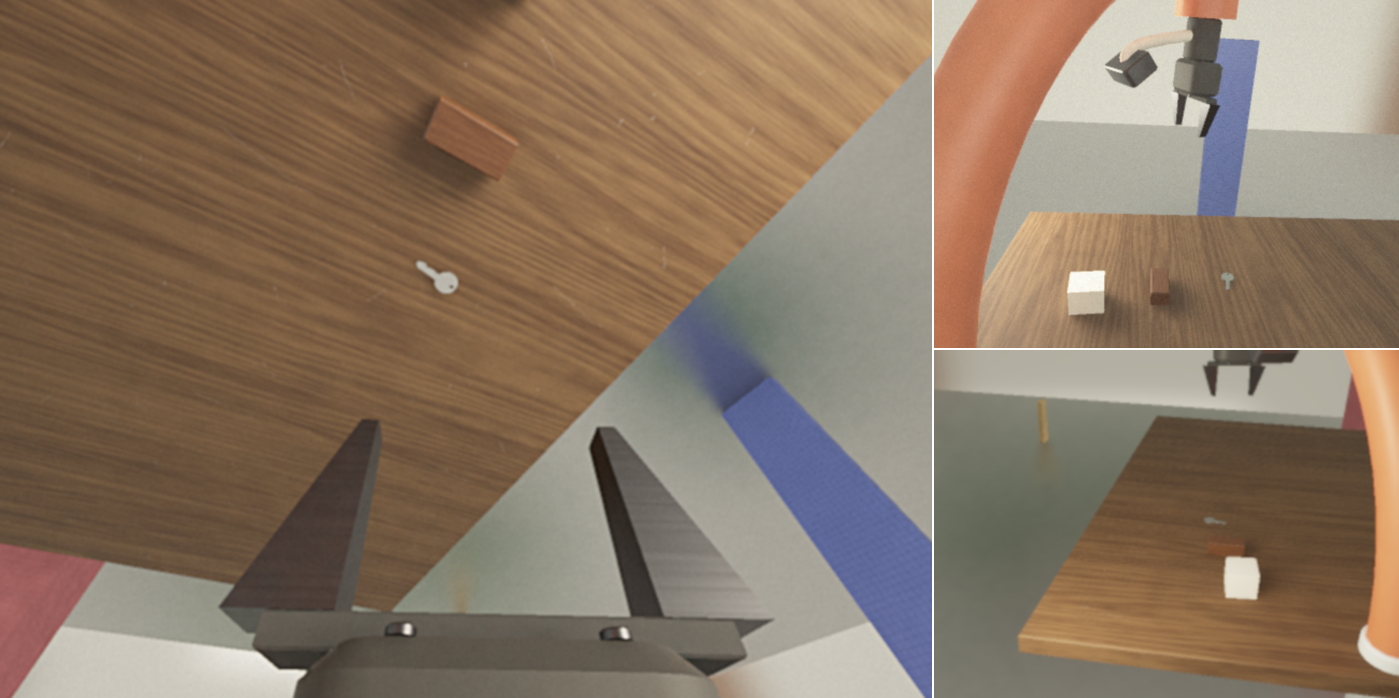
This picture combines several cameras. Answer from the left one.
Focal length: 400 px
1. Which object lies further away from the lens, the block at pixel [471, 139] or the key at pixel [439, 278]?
the key
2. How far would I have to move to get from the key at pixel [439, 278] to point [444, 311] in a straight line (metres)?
0.038m
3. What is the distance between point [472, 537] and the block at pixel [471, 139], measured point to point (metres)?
2.369m
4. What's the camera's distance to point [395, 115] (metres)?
0.300m
